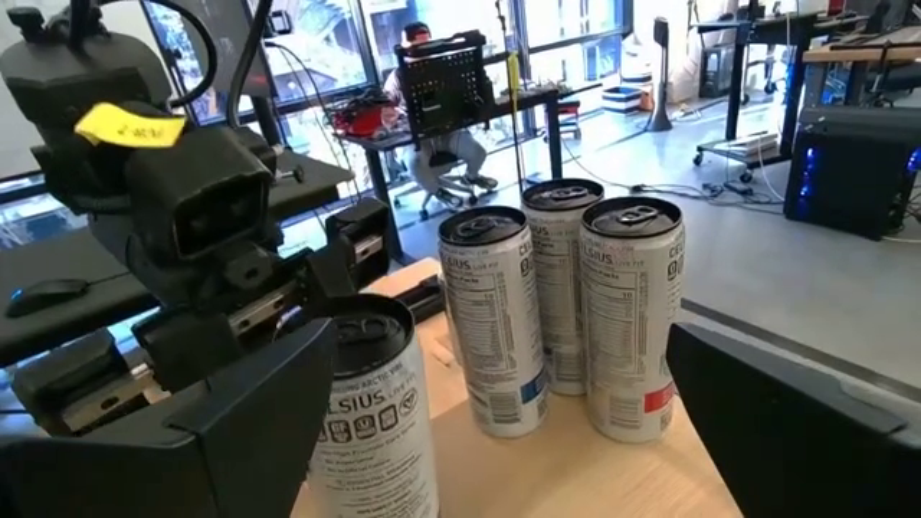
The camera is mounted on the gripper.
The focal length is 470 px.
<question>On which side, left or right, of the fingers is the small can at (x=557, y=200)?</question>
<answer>I'd say right.</answer>
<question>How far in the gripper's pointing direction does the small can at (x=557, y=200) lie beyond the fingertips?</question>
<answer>Around 8.0 inches forward.</answer>
